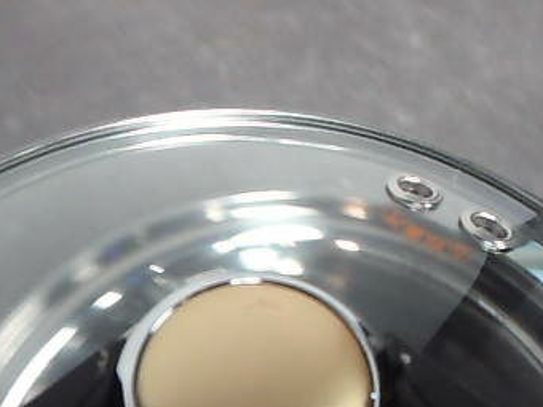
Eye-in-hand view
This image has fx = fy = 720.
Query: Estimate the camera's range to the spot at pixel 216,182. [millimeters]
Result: 180
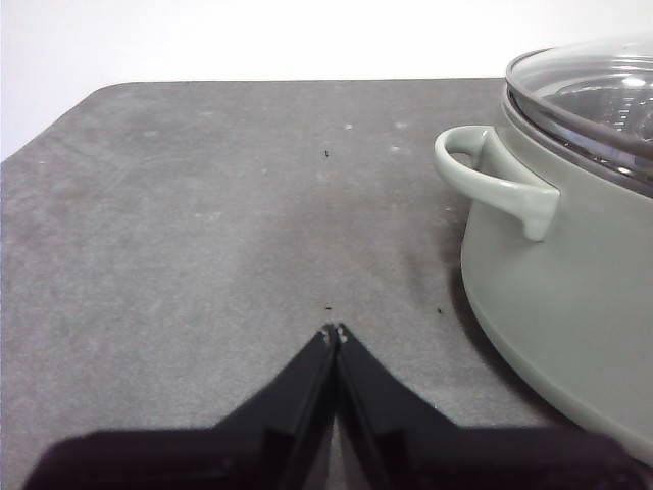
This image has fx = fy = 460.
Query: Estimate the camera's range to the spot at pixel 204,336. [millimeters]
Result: 284
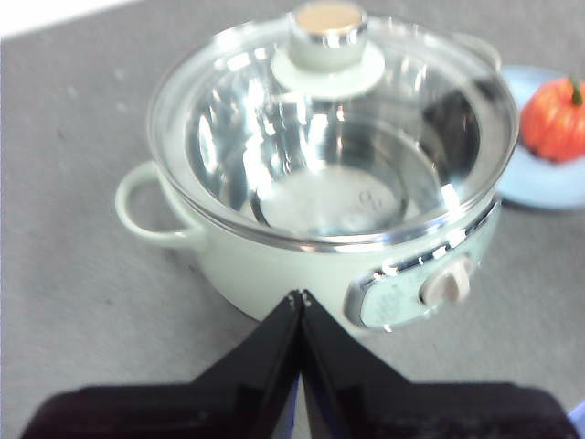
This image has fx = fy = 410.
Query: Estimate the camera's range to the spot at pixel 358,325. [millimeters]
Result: 272
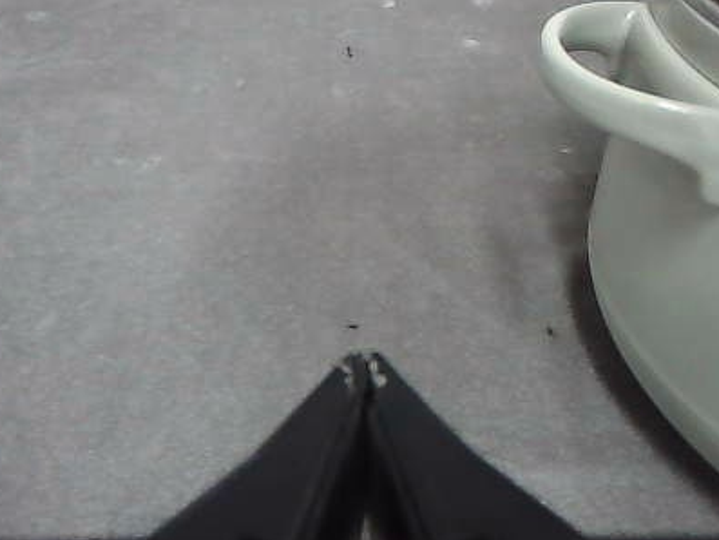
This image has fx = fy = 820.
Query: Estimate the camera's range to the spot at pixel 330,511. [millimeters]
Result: 95
